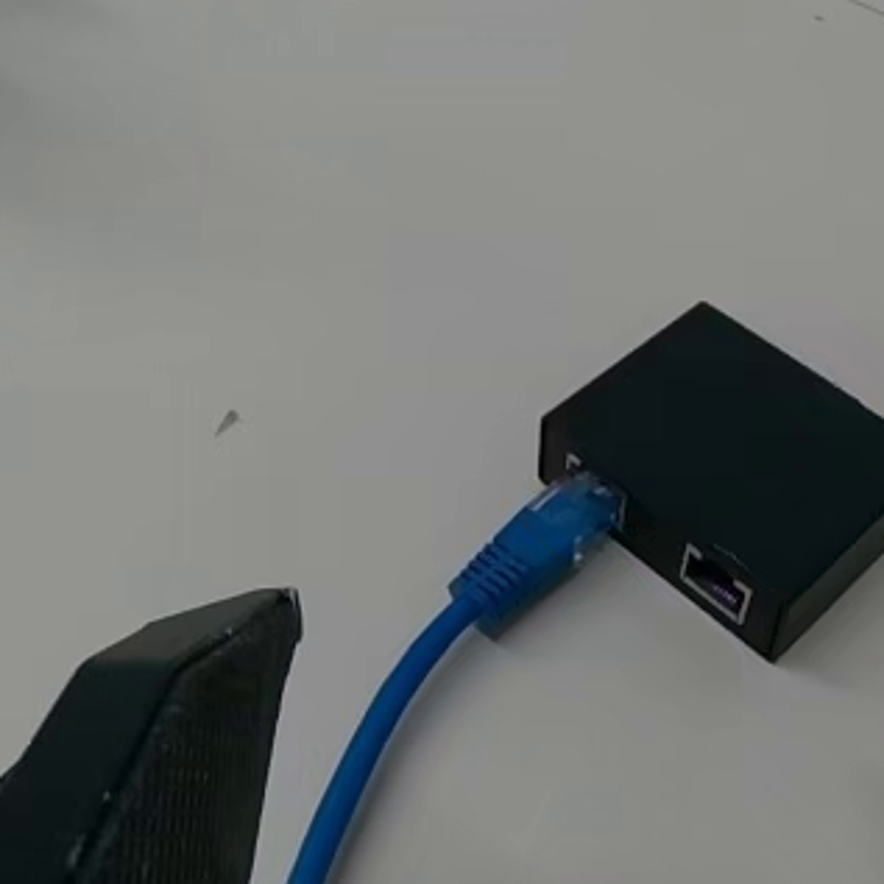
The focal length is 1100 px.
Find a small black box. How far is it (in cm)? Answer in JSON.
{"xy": [768, 486], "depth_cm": 18.0}
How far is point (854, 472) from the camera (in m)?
0.18
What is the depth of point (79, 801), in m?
0.06
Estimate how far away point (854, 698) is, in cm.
17.7
